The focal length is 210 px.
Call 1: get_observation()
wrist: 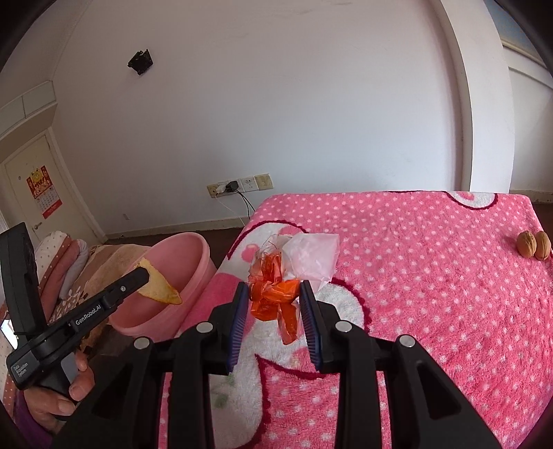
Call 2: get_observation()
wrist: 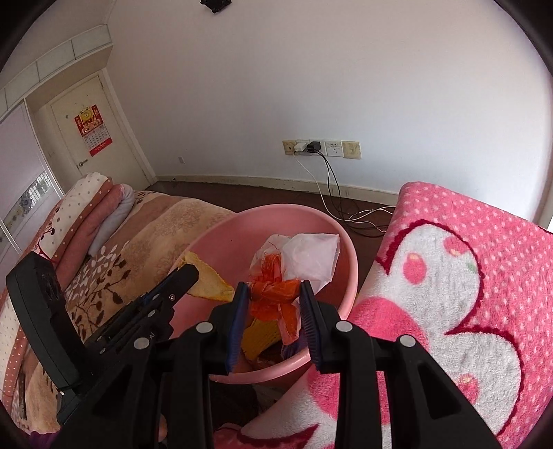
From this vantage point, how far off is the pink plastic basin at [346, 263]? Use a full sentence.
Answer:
The pink plastic basin at [346, 263] has a depth from the camera of 184 mm.
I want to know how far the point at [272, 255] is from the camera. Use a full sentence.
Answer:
The distance between the camera and the point at [272, 255] comes out to 128 mm.
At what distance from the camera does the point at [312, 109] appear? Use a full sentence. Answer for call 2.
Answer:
The range from the camera to the point at [312, 109] is 841 mm.
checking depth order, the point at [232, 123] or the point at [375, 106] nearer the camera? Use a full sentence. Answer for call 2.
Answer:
Between the point at [232, 123] and the point at [375, 106], the one more in the foreground is the point at [375, 106].
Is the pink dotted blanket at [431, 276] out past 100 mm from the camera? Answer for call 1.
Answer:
Yes
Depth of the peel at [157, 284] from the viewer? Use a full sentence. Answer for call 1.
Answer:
The z-distance from the camera to the peel at [157, 284] is 199 mm.
